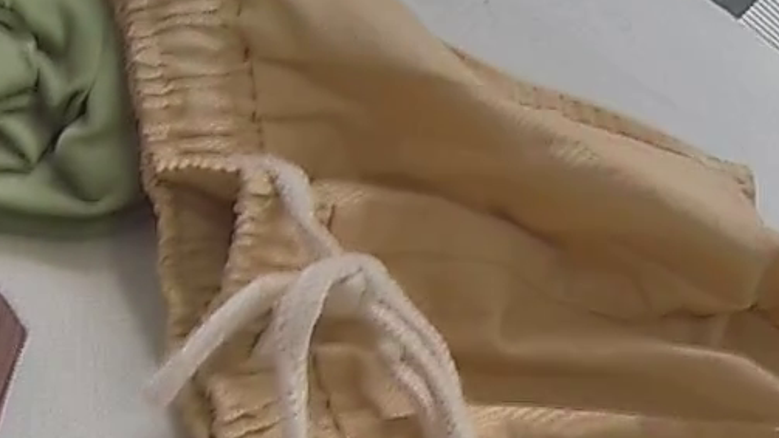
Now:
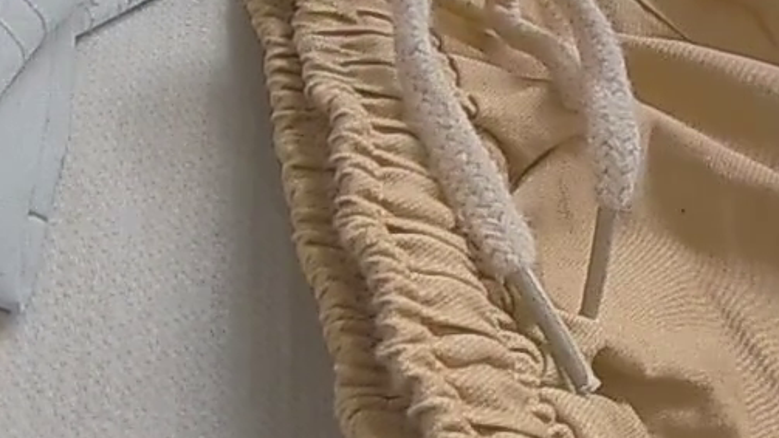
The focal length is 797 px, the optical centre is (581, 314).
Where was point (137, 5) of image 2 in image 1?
out of view
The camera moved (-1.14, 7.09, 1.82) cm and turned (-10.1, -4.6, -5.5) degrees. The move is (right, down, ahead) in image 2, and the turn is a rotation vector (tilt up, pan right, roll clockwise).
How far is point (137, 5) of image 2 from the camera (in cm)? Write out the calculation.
Same point in image 1: out of view, so can't triangulate
Estimated depth ≈ 12.0 cm
